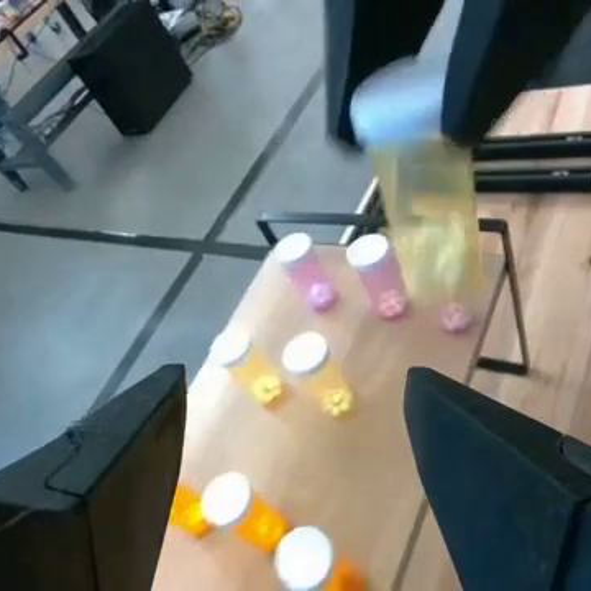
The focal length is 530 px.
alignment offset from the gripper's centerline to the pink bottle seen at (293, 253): Right by 1.3 cm; down by 4.0 cm.
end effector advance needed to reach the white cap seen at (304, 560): 8.2 cm.
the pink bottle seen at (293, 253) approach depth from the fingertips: 26.0 cm.
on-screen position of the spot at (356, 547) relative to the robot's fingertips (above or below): Below.
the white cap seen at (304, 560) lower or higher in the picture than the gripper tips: Lower.
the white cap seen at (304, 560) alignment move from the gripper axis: Right by 1.0 cm; down by 13.0 cm.
